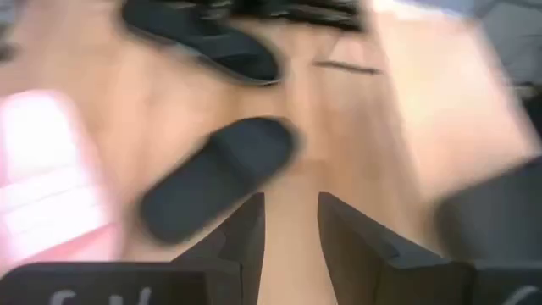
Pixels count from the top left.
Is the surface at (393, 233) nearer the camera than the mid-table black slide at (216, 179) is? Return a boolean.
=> True
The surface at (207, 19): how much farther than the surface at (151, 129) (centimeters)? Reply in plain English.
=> That's about 8.4 centimetres.
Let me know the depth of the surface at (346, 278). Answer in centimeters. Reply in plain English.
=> 7.7 centimetres from the camera.
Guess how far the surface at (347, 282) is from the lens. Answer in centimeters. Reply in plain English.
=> The depth is 7.7 centimetres.
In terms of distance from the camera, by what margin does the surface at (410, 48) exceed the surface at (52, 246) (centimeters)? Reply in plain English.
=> Looks like 11.2 centimetres.
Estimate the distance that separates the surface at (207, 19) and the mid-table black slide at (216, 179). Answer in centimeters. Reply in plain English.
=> Estimated: 28.9 centimetres.
